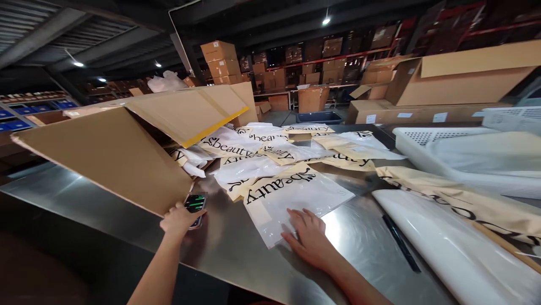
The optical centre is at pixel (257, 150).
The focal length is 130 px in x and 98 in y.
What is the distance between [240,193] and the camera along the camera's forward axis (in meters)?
0.517

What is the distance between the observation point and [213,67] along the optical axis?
2.948 meters

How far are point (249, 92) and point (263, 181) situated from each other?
2.887 feet

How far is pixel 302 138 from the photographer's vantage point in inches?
38.11

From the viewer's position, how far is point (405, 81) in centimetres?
139.4

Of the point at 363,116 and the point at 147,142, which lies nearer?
the point at 147,142

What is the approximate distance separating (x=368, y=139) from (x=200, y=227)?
37.28 inches

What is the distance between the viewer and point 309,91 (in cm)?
304.7

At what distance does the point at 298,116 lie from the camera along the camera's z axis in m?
1.673

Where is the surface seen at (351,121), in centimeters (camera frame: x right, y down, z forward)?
(122.1, -49.4, 173.6)

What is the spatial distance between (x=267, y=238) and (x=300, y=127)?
0.895 m

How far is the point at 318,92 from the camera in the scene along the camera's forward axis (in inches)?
119.98

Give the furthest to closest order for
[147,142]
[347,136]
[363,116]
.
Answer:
[363,116] > [347,136] > [147,142]

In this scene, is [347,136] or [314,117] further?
[314,117]

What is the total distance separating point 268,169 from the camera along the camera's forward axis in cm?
59.9

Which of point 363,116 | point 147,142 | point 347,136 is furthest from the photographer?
point 363,116

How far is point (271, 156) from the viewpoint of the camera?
2.151ft

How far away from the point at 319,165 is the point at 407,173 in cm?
32.3

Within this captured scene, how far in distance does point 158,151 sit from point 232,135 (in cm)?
46.3

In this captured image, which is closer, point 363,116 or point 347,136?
point 347,136

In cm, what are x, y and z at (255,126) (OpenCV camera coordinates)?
(-2.0, -23.5, 102.6)

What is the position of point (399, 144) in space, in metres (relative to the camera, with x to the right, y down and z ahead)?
(0.686, -0.033, 0.645)

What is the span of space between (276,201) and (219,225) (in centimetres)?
52.4
